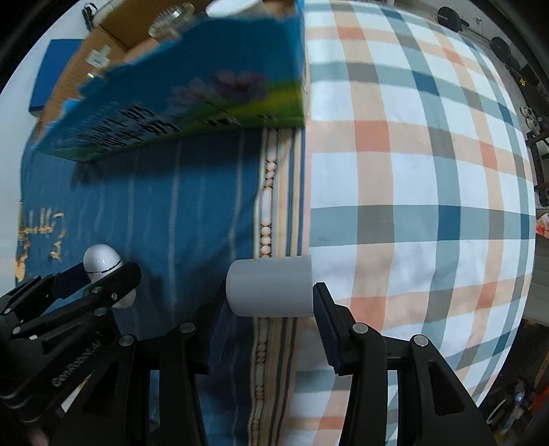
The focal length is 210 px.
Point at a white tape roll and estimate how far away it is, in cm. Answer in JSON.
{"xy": [261, 287], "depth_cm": 9.9}
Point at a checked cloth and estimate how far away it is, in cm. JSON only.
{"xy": [420, 194], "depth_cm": 12.0}
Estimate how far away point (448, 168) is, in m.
0.113
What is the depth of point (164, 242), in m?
0.158
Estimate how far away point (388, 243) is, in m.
0.125
